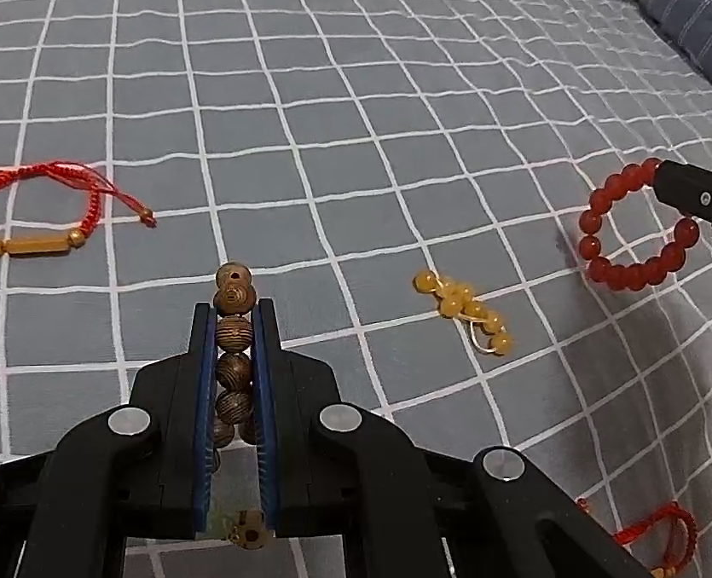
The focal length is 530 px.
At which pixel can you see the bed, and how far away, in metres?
(235, 21), 0.331 metres

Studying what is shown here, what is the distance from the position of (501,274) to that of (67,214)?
21.6cm

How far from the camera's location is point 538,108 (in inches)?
14.24

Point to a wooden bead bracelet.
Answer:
(235, 362)

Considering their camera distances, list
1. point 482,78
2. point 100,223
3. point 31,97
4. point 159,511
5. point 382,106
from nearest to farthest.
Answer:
point 159,511 < point 100,223 < point 31,97 < point 382,106 < point 482,78

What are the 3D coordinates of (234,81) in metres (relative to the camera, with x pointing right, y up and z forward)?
(-0.071, 0.125, 0.293)

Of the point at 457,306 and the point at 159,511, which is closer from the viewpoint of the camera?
the point at 159,511

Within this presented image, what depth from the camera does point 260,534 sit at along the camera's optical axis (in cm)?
10.9

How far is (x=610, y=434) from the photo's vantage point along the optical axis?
0.775 feet

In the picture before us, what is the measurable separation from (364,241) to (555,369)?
0.378ft

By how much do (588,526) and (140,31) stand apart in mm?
356

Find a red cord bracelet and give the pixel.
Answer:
[39,209]

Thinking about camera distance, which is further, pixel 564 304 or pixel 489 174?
pixel 489 174

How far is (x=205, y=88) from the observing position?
28.4 centimetres

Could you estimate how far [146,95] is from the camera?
26.7 centimetres

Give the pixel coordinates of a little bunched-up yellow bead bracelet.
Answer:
(461, 307)

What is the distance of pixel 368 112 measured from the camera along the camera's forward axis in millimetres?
306

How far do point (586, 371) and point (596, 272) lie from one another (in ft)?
0.168

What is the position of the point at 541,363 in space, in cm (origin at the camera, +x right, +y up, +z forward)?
(9.2, -3.8, 24.4)

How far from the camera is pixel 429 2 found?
1.379 ft

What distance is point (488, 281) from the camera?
0.260 metres
